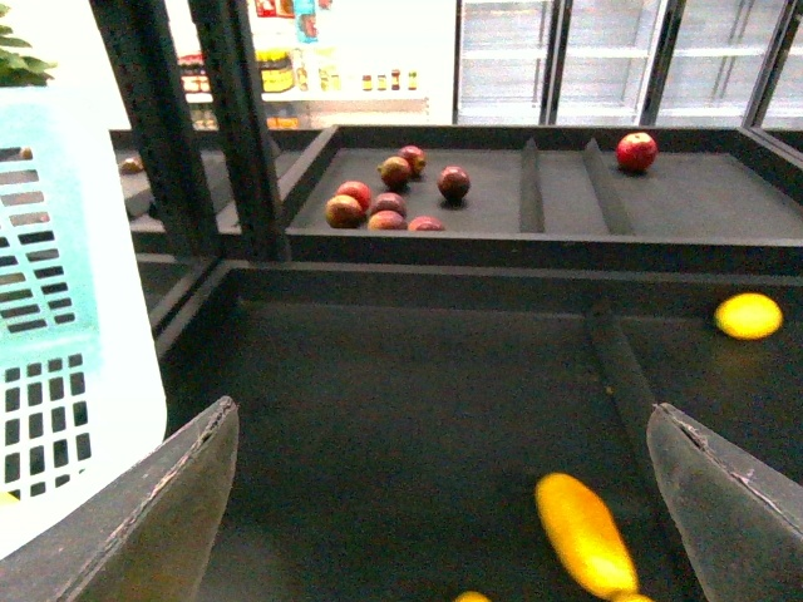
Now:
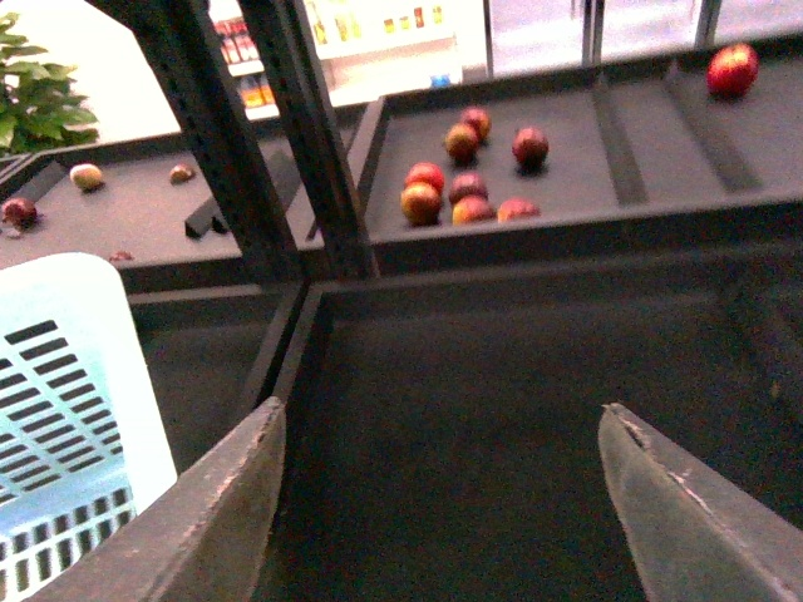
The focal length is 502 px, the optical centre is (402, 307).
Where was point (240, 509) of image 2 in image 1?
on the gripper
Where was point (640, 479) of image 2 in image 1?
on the gripper
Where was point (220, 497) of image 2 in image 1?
on the gripper
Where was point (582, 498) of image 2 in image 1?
on the gripper
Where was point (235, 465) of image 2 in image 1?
on the gripper
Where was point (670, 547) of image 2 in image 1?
on the gripper
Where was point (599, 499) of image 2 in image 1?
on the gripper
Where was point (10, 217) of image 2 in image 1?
out of view
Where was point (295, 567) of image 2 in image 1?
on the gripper
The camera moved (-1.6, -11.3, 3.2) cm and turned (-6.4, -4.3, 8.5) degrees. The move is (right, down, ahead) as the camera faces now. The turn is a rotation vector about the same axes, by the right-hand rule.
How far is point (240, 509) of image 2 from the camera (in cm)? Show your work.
In image 1: it moves with the camera, so can't triangulate
Depth by eye ≈ 7.5 cm
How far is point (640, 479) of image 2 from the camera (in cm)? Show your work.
In image 1: it moves with the camera, so can't triangulate
Depth by eye ≈ 8.4 cm
